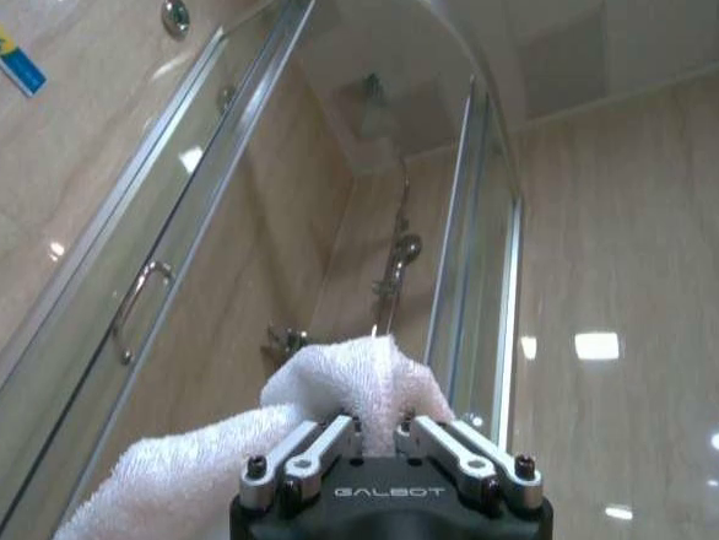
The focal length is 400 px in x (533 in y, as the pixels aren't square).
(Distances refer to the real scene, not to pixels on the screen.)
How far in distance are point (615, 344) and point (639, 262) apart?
0.786 ft

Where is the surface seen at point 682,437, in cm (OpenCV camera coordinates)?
(77.9, 30.3, 96.4)

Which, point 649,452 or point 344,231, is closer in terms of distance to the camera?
point 649,452

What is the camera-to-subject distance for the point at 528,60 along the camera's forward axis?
5.391 feet

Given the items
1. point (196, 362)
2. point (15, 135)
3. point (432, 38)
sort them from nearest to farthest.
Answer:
point (15, 135) < point (196, 362) < point (432, 38)

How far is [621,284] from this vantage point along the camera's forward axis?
4.052ft

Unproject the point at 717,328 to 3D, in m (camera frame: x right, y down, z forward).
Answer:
(0.932, 0.114, 1.049)

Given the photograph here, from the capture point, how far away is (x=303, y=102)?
1.933 m

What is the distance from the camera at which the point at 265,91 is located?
1009mm

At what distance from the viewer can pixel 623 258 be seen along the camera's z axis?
1.272 metres

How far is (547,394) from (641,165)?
0.747 metres

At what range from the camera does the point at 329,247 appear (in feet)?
6.497

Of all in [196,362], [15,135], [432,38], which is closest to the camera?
[15,135]

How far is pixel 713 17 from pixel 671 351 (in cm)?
94.6

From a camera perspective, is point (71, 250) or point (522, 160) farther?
point (522, 160)

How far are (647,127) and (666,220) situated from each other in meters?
0.365

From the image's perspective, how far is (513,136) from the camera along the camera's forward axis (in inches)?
71.05

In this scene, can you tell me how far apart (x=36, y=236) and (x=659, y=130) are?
1956mm

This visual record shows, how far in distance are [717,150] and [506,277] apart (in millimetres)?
730

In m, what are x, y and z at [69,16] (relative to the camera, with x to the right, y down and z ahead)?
(-0.785, -0.514, 1.084)

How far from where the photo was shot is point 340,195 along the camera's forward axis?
6.884 ft

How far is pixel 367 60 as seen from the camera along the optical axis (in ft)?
5.968

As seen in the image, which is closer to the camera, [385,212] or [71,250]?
[71,250]
